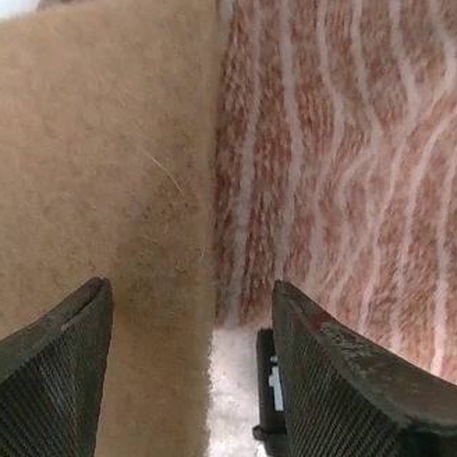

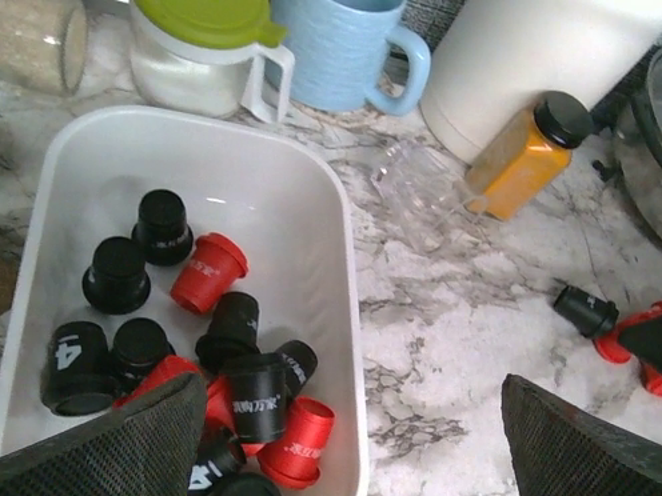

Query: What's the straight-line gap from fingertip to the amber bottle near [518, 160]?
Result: about 0.31 metres
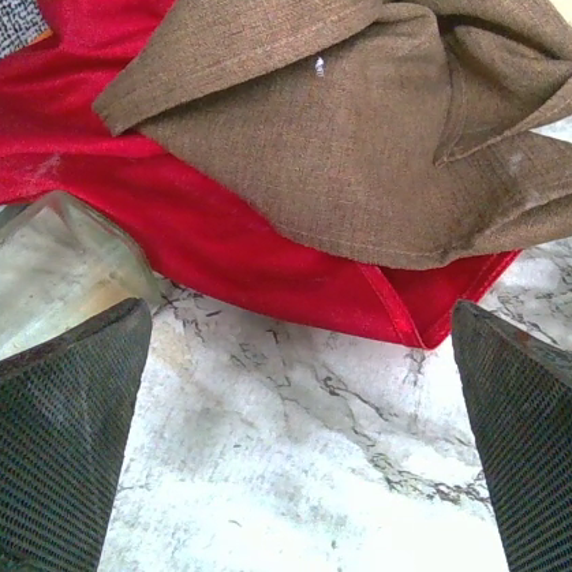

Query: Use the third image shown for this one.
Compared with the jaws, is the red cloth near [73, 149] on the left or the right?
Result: left
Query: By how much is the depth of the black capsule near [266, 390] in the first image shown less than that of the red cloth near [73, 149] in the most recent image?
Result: 0.06 metres
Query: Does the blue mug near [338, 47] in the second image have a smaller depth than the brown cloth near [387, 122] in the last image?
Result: no
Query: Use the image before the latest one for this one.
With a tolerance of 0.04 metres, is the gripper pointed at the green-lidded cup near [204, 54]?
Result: no
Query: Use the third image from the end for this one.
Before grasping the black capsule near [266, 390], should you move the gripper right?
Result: yes
